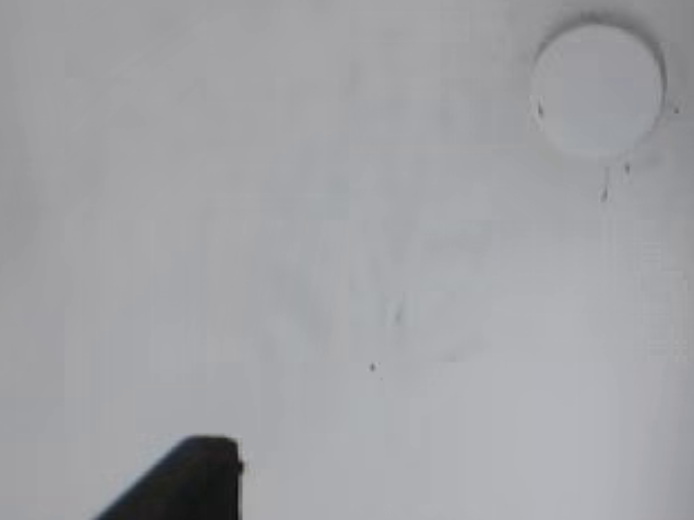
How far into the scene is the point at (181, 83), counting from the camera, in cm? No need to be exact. It's 34 centimeters away.
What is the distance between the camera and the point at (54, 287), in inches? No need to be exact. The camera is 14 inches from the point at (54, 287).
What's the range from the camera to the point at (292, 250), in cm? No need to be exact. 33 centimeters, roughly.
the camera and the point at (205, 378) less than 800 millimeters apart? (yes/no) Yes
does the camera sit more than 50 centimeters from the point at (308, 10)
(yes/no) No
